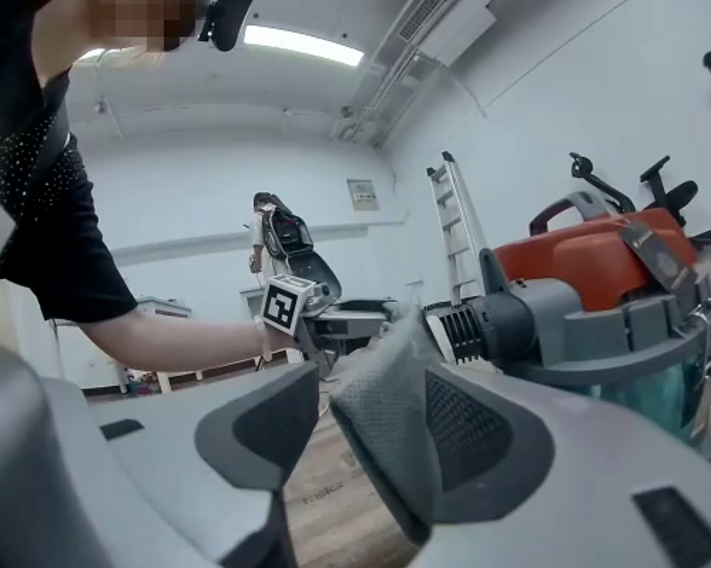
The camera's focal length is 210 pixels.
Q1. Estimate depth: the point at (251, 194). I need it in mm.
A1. Around 2478 millimetres.

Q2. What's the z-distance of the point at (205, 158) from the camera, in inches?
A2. I'd say 89.3 inches.

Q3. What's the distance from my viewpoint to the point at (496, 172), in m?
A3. Approximately 1.945 metres.

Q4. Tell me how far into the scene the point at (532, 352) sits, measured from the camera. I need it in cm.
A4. It's 14.2 centimetres away.

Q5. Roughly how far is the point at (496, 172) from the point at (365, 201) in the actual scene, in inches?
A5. My estimate is 74.5 inches.

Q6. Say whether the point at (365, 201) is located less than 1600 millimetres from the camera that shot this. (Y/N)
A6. N

